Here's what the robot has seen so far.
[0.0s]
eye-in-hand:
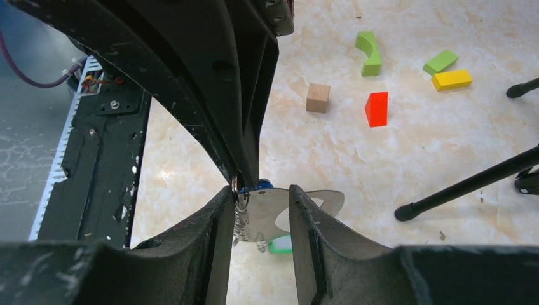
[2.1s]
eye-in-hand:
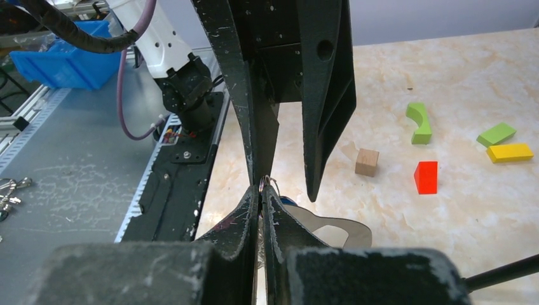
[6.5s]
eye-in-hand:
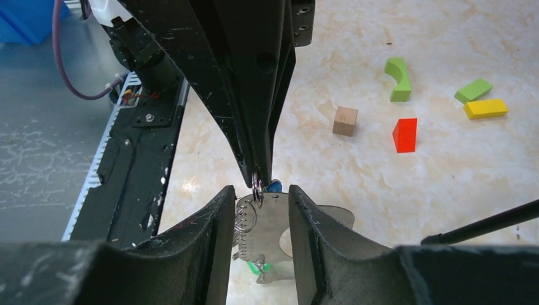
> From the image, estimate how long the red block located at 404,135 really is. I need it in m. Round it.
0.05 m
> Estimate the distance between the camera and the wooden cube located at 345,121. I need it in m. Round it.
0.39 m
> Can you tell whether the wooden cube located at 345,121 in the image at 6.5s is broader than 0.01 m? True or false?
true
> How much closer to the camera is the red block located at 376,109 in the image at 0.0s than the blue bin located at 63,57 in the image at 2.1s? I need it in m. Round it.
0.25 m
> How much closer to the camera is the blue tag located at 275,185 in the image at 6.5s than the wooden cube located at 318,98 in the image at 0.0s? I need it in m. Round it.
0.23 m
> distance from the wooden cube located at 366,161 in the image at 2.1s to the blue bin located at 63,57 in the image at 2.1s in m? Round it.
0.72 m
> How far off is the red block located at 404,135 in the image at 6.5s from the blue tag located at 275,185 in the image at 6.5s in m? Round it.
0.29 m
